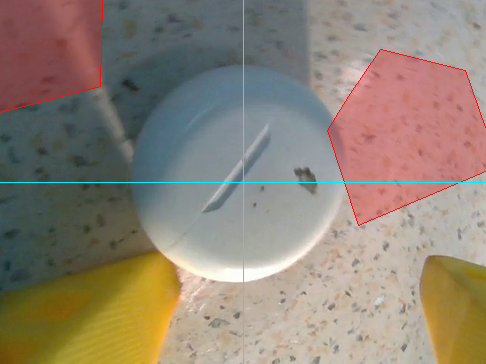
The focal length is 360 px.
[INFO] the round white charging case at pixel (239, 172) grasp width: 4.7 centimetres
